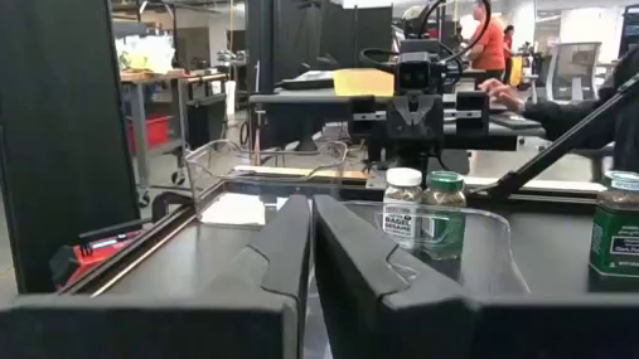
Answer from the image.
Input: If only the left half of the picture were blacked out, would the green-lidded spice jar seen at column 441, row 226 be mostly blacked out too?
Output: No
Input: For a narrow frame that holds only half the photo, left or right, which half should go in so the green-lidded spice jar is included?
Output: Right
